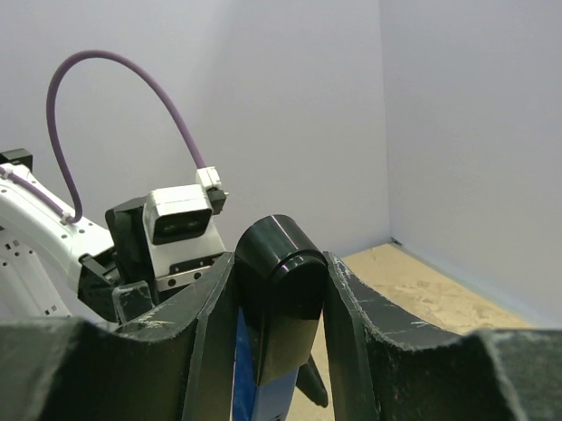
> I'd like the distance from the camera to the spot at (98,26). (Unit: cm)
The depth is 68.2 centimeters.
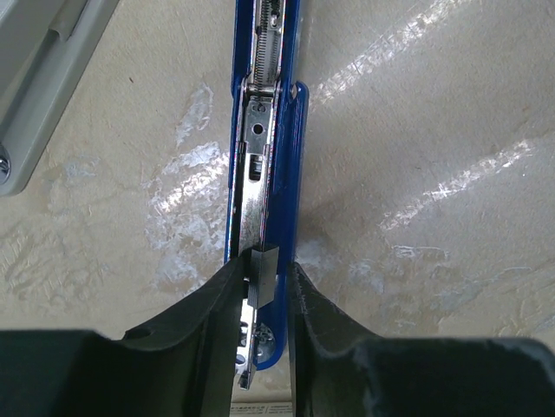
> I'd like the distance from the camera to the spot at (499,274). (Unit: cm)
The depth is 15.9 centimeters.
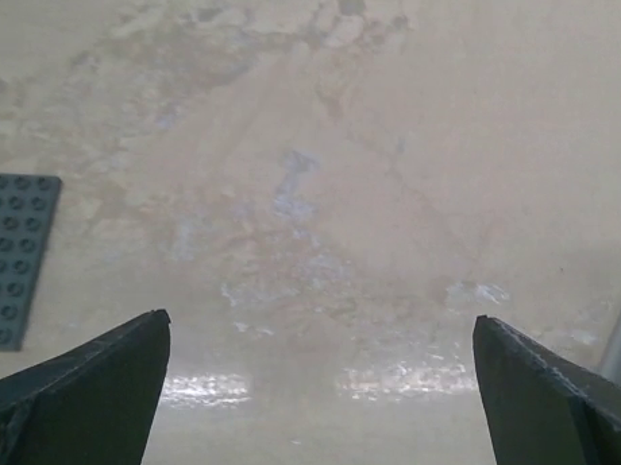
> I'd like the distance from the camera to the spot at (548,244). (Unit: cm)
The depth is 38.0 centimeters.
